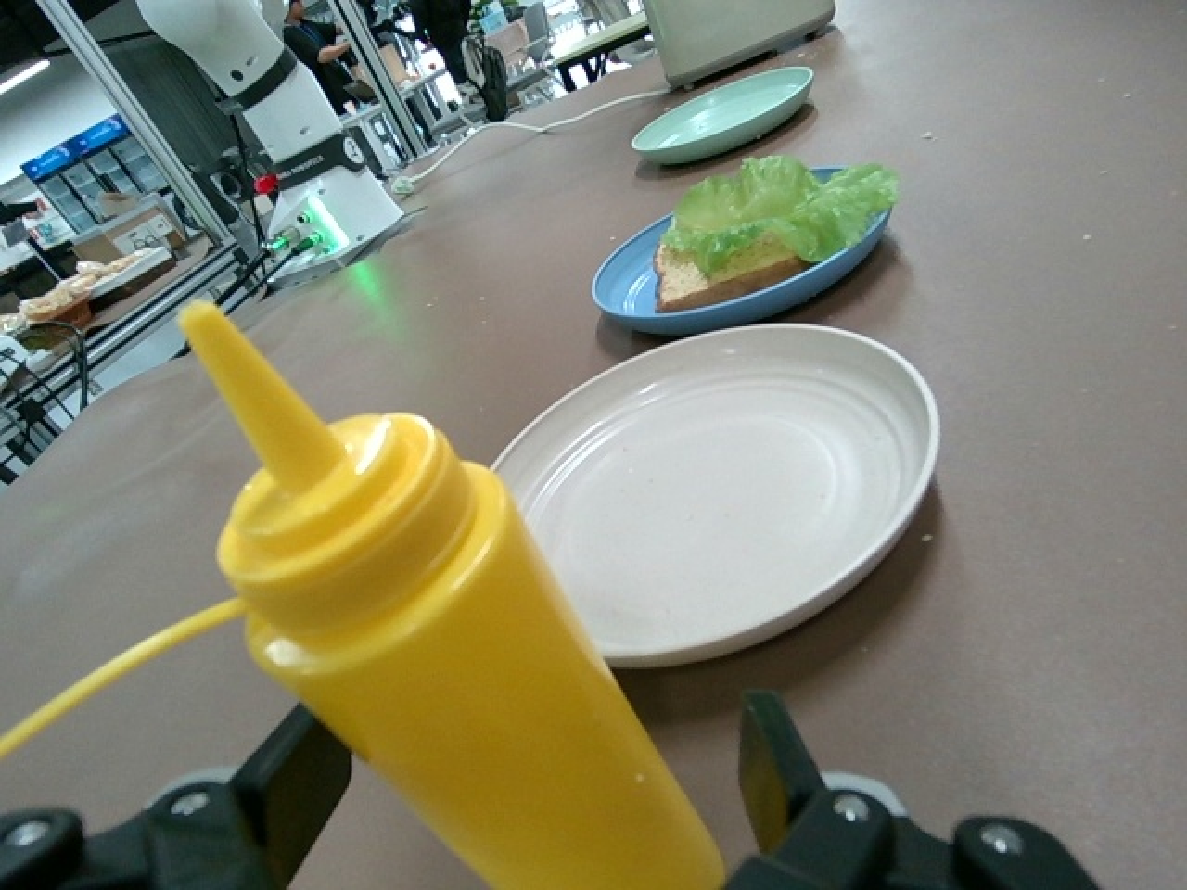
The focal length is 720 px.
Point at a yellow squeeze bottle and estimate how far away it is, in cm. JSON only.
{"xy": [410, 612], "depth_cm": 9.8}
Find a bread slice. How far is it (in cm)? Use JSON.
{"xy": [752, 269], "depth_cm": 42.4}
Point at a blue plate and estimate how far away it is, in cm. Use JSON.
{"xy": [624, 282], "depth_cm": 50.1}
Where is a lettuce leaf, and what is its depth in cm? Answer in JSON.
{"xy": [772, 208], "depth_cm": 44.3}
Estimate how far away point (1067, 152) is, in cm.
43.4
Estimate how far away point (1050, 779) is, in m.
0.17
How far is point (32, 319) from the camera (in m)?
1.57
